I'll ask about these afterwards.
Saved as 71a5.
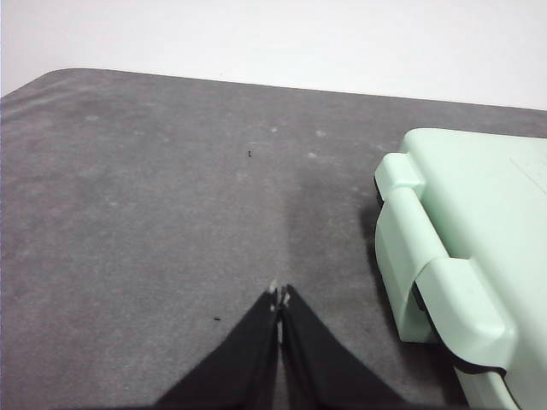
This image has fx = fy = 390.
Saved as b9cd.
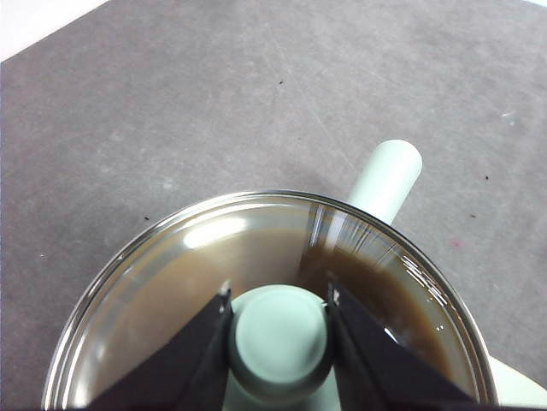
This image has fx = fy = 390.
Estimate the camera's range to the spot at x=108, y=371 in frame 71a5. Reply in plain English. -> The spot at x=108, y=371 in frame 71a5 sits 22 centimetres from the camera.
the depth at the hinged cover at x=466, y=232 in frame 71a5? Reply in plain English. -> Measured from the camera, the hinged cover at x=466, y=232 in frame 71a5 is 22 centimetres away.
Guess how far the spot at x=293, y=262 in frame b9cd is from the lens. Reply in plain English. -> Relative to the camera, the spot at x=293, y=262 in frame b9cd sits at a depth of 18 centimetres.
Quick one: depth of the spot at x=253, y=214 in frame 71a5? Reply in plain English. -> The estimated depth of the spot at x=253, y=214 in frame 71a5 from the camera is 36 centimetres.
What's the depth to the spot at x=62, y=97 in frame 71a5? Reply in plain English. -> From the lens, the spot at x=62, y=97 in frame 71a5 is about 55 centimetres away.
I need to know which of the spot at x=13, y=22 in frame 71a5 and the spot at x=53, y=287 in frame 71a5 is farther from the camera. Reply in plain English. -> Looking at the spot at x=13, y=22 in frame 71a5 and the spot at x=53, y=287 in frame 71a5, the one further back is the spot at x=13, y=22 in frame 71a5.
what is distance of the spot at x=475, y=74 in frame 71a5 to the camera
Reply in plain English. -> From the lens, the spot at x=475, y=74 in frame 71a5 is about 69 centimetres away.
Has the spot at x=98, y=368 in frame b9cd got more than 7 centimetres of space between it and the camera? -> Yes.
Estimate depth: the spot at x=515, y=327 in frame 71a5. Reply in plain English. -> Relative to the camera, the spot at x=515, y=327 in frame 71a5 sits at a depth of 17 centimetres.
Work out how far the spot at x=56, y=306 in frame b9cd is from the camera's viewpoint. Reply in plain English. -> Along the camera's viewing axis, the spot at x=56, y=306 in frame b9cd is 30 centimetres out.
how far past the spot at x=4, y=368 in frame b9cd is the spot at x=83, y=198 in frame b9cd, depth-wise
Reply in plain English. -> Subtracting the depth of the spot at x=4, y=368 in frame b9cd from that of the spot at x=83, y=198 in frame b9cd gives 8 centimetres.
